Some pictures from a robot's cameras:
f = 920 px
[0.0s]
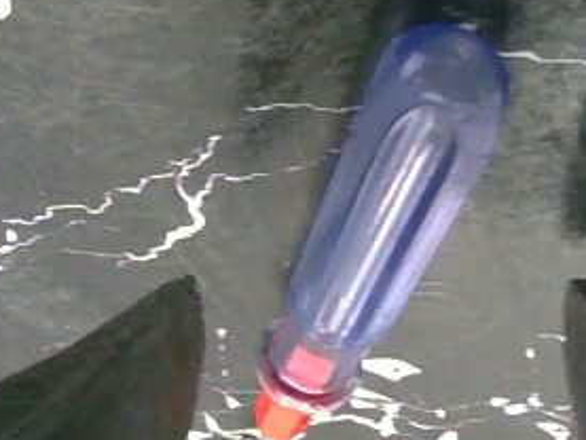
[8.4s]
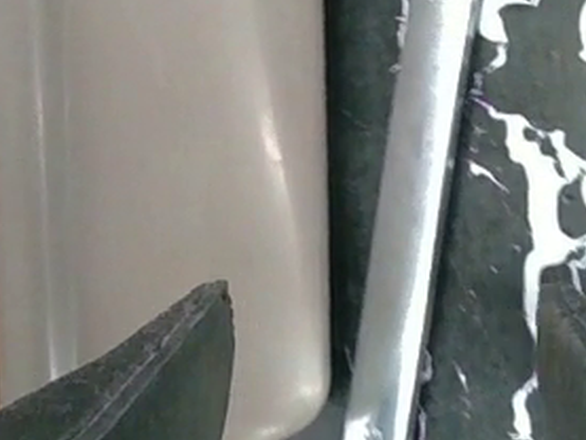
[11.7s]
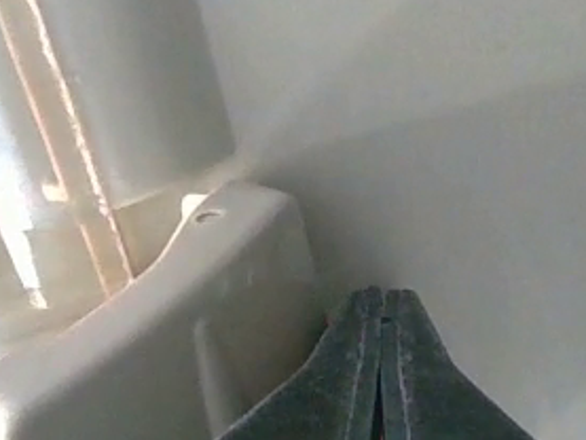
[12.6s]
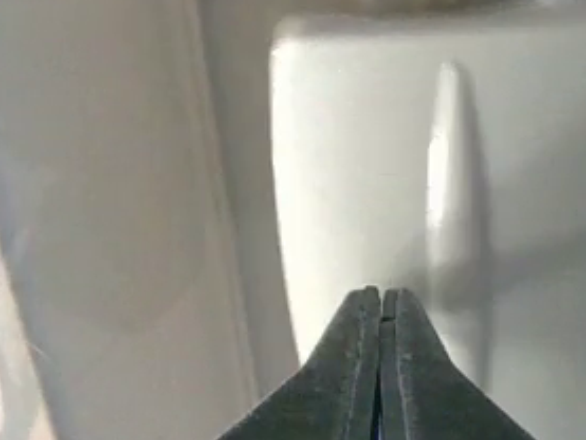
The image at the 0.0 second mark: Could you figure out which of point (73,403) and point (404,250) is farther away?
point (404,250)
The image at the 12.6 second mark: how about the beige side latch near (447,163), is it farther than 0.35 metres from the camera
no
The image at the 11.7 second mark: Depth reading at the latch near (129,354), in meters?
0.108
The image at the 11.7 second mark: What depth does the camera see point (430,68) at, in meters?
0.140
